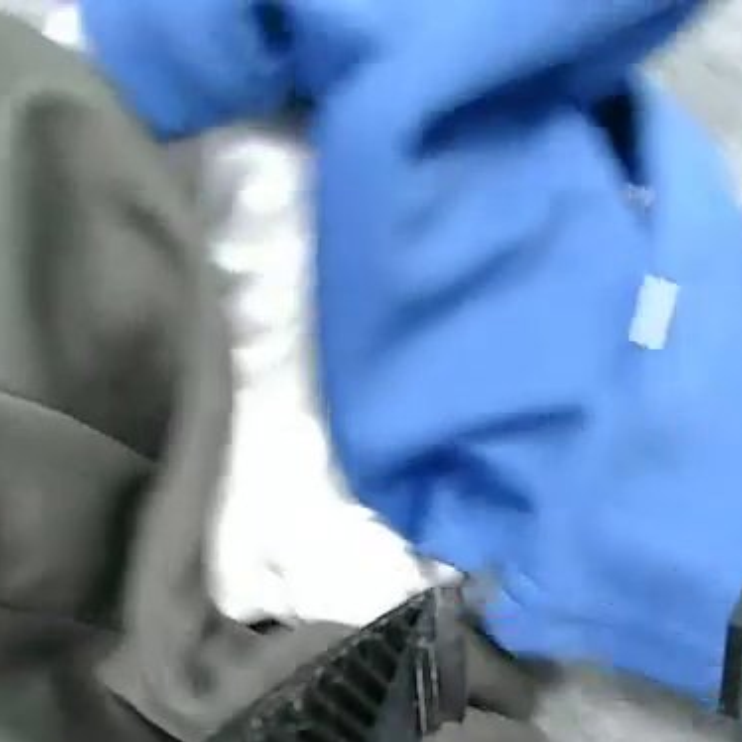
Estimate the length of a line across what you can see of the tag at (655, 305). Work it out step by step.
Physical size ≈ 1.8 cm
Opposite edges: (645, 348), (662, 278)
Size in the image = √((662 − 645)² + (348 − 278)²) = 72 px
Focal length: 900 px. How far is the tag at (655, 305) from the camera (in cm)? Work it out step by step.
Depth = focal length × physical size ÷ size in the image = 900 × 1.8 ÷ 72 = 22.5 cm
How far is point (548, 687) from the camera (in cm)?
22.3
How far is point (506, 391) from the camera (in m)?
0.212
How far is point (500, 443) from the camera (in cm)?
21.4
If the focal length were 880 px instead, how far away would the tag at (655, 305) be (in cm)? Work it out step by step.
Depth = focal length × physical size ÷ size in the image = 880 × 1.8 ÷ 72 = 22.0 cm
